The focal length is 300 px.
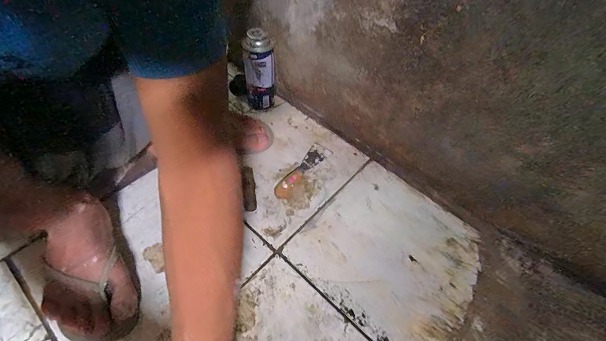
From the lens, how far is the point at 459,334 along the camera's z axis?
46.0 cm

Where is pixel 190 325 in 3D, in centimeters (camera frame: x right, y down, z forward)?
(-10.7, 14.7, 28.1)

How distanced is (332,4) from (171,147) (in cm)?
41.5

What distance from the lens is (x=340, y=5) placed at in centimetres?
51.8

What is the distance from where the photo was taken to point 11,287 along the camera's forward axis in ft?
1.497

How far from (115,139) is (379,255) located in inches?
19.14

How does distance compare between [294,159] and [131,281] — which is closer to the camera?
[131,281]

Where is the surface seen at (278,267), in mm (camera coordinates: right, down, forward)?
(-41, 165, 502)

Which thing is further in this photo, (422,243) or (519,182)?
(422,243)

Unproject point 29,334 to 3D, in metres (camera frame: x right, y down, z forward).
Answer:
(-0.387, 0.233, 0.421)

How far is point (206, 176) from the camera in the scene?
0.908 ft

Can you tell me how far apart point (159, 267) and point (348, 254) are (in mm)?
319

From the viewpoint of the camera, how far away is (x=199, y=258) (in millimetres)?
281

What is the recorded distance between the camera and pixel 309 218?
56.6cm

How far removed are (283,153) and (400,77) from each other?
283 millimetres

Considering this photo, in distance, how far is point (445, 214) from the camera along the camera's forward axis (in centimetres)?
58.6

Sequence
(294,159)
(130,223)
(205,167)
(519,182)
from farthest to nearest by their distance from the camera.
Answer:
(294,159)
(130,223)
(519,182)
(205,167)

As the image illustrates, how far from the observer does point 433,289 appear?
19.53 inches

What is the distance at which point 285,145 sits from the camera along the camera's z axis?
67.1 centimetres

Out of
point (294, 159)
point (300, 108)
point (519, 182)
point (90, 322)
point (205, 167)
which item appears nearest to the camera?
point (205, 167)

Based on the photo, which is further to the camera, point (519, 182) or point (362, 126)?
point (362, 126)

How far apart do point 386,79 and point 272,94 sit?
0.297 meters

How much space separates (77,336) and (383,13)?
65.6cm
